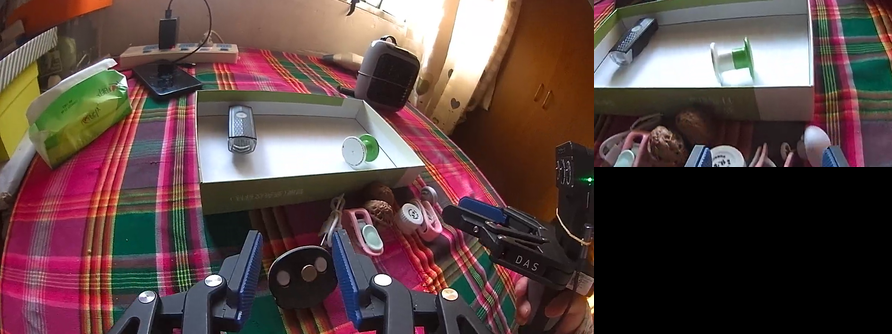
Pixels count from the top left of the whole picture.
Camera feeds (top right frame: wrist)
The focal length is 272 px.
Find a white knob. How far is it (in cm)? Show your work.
Position in the image: (815, 139)
Opposite edges: (806, 160), (822, 129)
Apparent size = √((822 − 806)² + (160 − 129)²) = 35 px
Real size ≈ 2.0 cm
Distance = focal length × real size ÷ apparent size = 272 × 2.0 ÷ 35 = 15.5 cm
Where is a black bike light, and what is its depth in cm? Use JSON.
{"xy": [634, 44], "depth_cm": 26.3}
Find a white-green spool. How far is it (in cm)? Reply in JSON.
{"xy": [733, 64], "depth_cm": 22.7}
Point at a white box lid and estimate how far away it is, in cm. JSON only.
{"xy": [678, 96], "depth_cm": 18.5}
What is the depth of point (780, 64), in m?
0.236
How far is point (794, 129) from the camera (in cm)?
18.7
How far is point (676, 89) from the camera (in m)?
0.180
